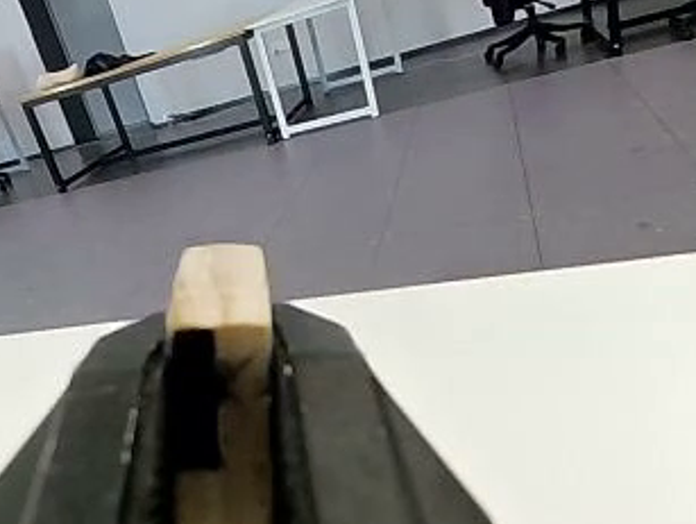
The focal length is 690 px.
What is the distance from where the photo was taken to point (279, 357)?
0.079 metres

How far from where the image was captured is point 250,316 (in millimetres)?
79

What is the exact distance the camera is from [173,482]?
0.076 meters

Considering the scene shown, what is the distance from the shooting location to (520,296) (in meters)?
0.420

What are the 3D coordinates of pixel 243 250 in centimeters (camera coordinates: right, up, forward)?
(-1.5, 0.2, 9.8)

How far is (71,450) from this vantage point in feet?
0.202

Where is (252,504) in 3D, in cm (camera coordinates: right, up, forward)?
(-1.2, -2.9, 8.3)

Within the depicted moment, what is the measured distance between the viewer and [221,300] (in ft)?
0.269

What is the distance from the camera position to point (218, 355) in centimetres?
7.7

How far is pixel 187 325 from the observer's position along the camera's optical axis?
0.076 m

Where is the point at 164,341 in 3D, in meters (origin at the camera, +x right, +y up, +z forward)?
(-0.022, -0.009, 0.079)

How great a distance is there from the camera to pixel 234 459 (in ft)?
0.265
